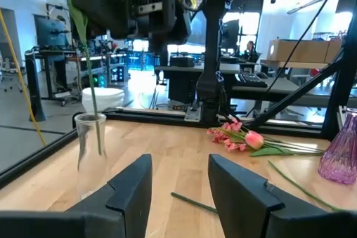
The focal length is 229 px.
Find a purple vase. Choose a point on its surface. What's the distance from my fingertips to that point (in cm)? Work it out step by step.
Where the fingertips would meet: at (181, 168), depth ≈ 11.0 cm
Purple vase: at (348, 143), depth ≈ 44.4 cm
Forward = object depth − fingertip depth = 44.4 − 11.0 = 33.4 cm
Right of the fingertips ≈ 36.1 cm
Down from the fingertips ≈ 1.0 cm
Distance = √(forward² + right² + down²) = √(33.4² + 36.1² + 1.0²) = 49.2 cm
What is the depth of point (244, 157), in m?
0.57
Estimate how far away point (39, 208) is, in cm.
36.9
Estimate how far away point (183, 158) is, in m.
0.56
